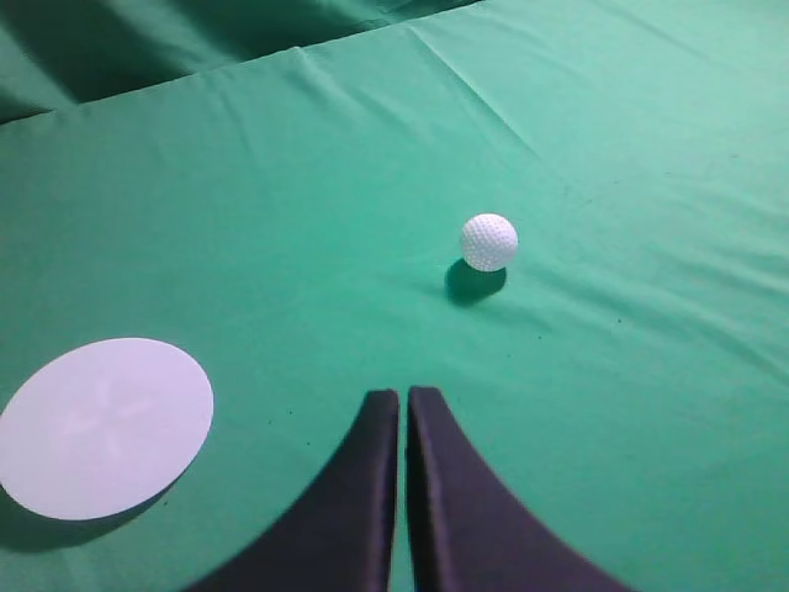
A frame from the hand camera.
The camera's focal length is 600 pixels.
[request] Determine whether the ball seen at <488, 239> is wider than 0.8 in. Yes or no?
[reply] Yes
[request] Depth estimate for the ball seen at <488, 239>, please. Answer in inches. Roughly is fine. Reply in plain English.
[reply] 16 in.
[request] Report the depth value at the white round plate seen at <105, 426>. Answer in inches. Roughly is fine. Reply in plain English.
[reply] The depth is 14 in.
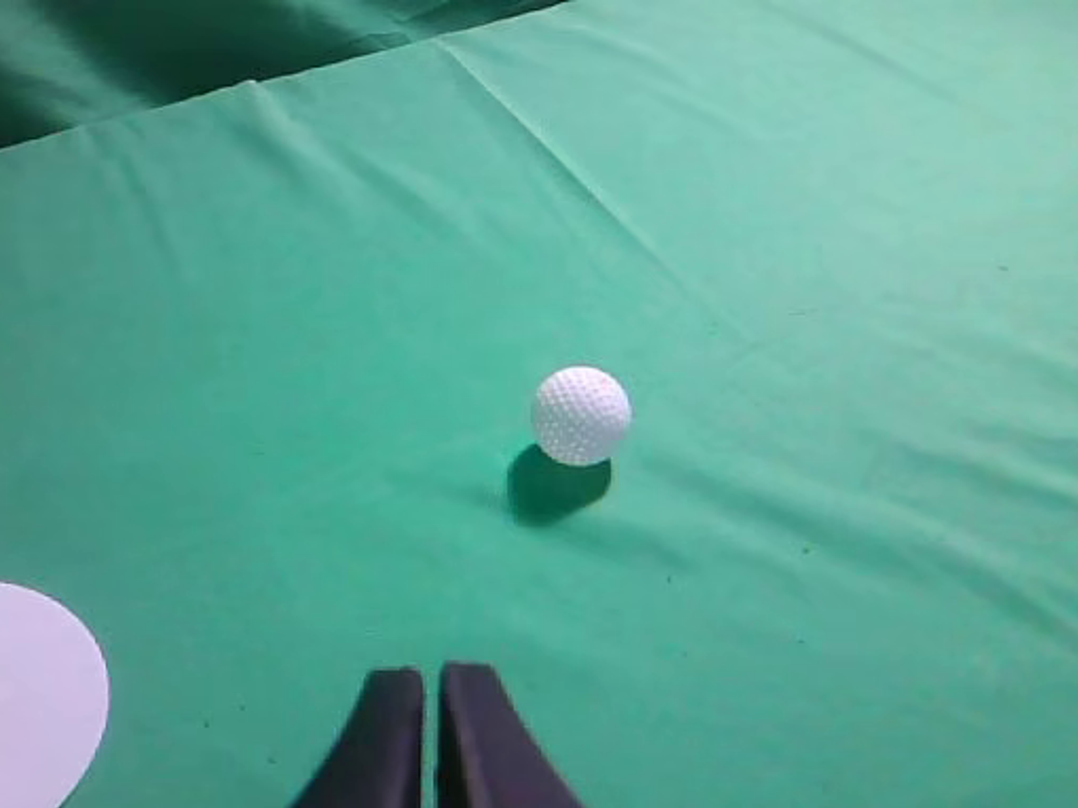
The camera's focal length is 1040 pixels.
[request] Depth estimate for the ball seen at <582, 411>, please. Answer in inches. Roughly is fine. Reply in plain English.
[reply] 16 in.
